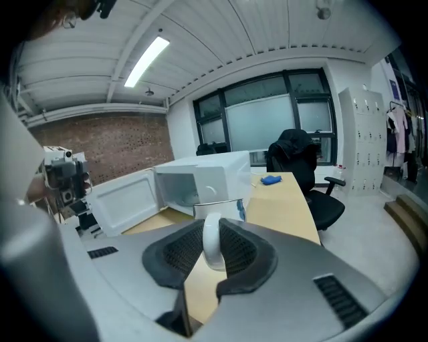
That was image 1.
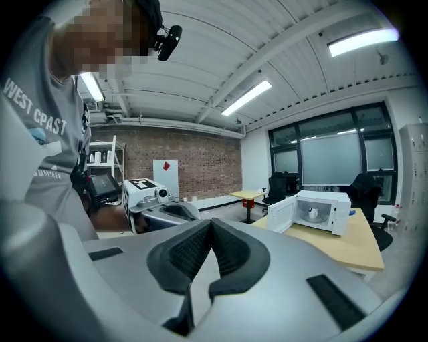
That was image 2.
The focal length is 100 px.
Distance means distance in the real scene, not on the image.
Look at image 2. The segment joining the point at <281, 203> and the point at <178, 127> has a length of 2.91 metres.
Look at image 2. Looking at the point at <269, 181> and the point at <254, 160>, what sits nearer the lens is the point at <269, 181>.
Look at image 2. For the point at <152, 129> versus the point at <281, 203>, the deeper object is the point at <152, 129>.
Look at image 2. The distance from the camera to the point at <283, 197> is 2.36 metres.
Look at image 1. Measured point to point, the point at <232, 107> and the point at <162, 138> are 2.49 metres apart.
